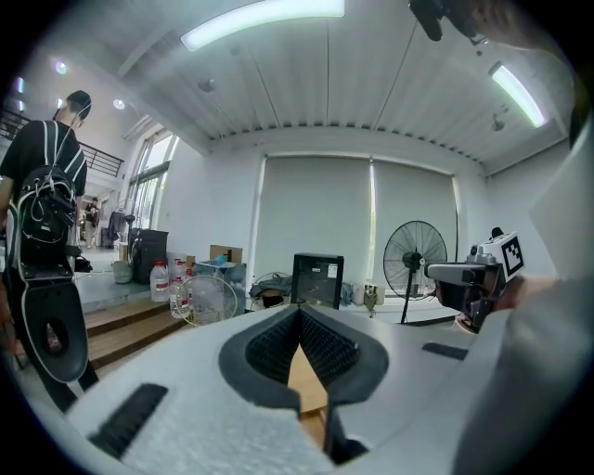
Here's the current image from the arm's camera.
Depth check: is the point at (372, 212) in front of the point at (183, 144) from the camera's point of view?
A: No B: Yes

B

How far back is the point at (170, 236) relative to the point at (196, 131), as seen by the camera?
A: 0.17m B: 0.51m C: 0.29m D: 0.88m

B

Distance between the point at (170, 236) and the point at (183, 144) please
A: 6.46m B: 3.73m C: 2.16m

C

Calculate the distance from the point at (343, 173) to the point at (169, 233).
A: 5.63m B: 3.41m

B

